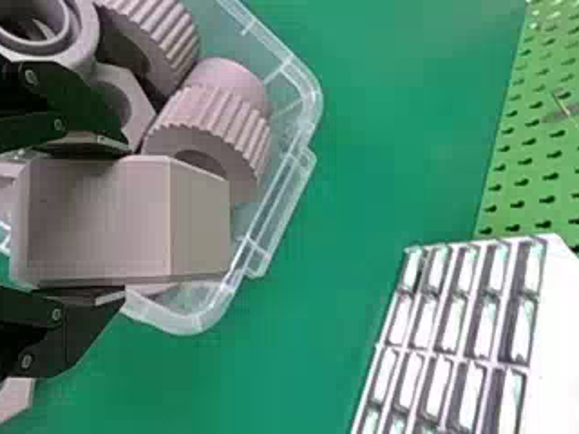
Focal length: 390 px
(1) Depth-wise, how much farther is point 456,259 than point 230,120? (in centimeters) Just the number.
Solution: 23.3
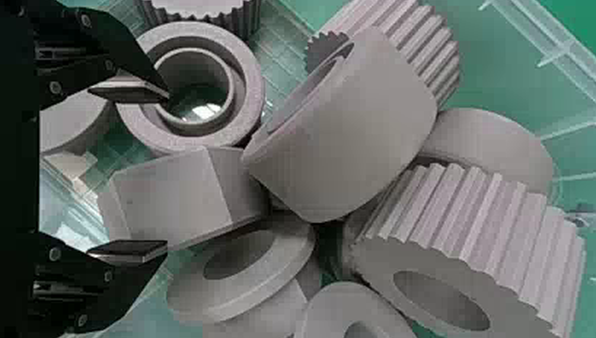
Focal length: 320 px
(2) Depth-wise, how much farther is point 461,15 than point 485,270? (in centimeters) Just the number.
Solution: 6.7
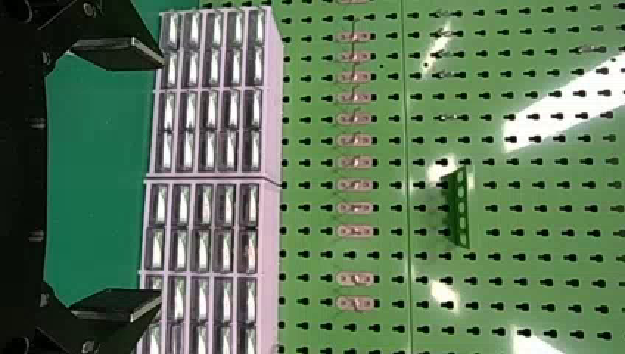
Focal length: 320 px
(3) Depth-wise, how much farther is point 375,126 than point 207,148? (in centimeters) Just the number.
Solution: 13.9
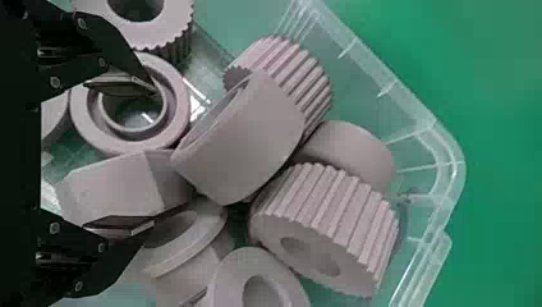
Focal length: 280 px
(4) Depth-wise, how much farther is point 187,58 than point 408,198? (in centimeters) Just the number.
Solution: 6.1
